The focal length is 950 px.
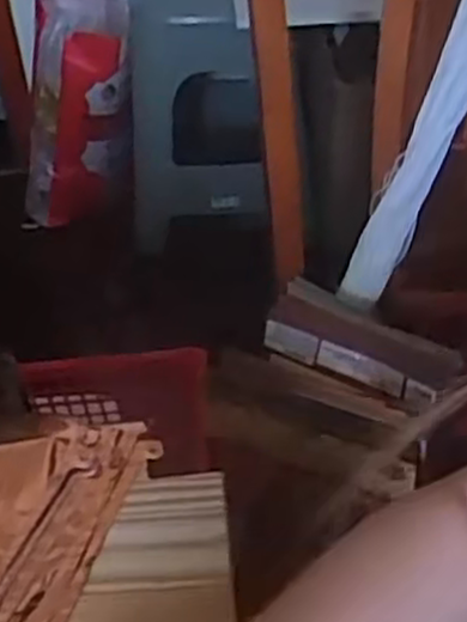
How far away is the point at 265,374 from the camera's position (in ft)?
2.913

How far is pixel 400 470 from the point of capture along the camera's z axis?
802 mm

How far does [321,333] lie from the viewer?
0.937 m

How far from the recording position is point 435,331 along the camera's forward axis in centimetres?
110.0

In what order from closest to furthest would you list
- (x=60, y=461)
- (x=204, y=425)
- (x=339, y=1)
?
(x=60, y=461), (x=204, y=425), (x=339, y=1)

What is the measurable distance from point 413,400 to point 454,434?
188 millimetres

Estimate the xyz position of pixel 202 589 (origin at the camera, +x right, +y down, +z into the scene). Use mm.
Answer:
(-16, 143, 487)

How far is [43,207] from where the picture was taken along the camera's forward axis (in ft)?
7.307

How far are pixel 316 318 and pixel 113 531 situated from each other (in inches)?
18.44

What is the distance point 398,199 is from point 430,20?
0.185 metres

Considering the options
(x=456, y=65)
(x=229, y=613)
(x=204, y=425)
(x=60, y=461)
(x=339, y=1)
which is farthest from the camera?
(x=339, y=1)

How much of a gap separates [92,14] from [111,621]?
1.903 m

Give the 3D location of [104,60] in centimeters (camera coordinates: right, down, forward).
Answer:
(-28.4, -55.4, 212.4)

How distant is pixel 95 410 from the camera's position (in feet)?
3.387

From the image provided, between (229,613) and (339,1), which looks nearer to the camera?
(229,613)

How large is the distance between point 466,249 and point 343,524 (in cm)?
37.7

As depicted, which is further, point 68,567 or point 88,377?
point 88,377

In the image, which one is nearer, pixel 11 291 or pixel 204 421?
pixel 204 421

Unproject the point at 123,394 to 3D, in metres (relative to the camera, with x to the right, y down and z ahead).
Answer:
(-0.117, 0.089, 1.018)

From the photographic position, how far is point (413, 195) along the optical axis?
1.014 metres

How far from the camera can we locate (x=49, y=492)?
54.0cm

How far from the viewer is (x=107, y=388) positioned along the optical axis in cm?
102.1

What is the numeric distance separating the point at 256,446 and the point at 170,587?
383 mm
